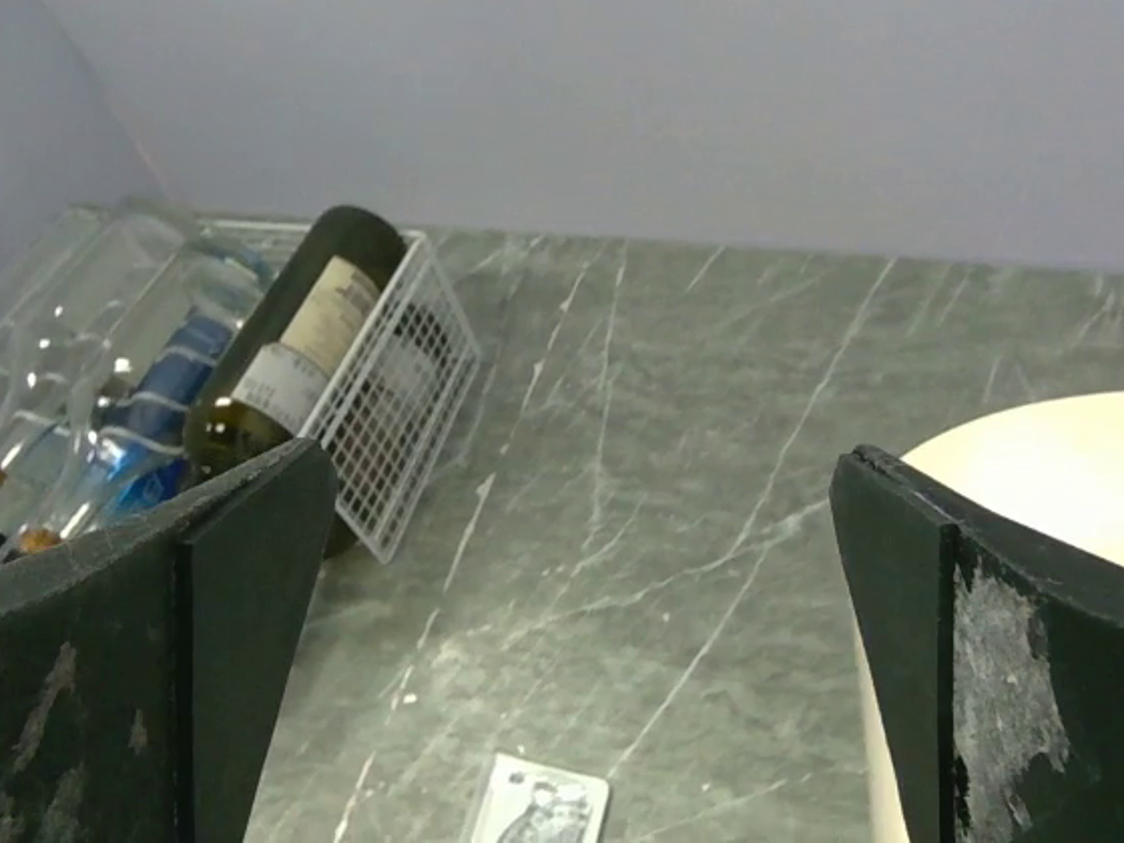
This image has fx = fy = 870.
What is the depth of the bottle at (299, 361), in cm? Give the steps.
Physical span ≈ 6.7 cm
Edge pixels: (244, 326), (330, 381)
Apparent span = sqrt((330 - 244)^2 + (381 - 326)^2) = 102 px
Depth = focal length * physical span / apparent span = 870 * 6.7 / 102 = 57.1 cm
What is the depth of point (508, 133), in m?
0.788
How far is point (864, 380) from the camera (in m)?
0.674
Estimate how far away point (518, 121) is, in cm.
77.4
